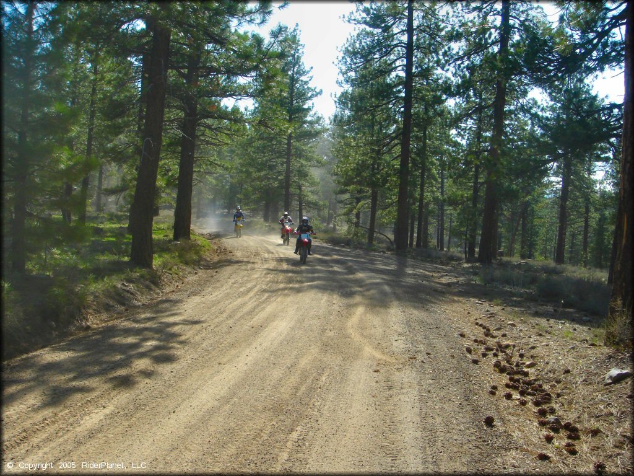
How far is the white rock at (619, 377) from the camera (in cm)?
515.6
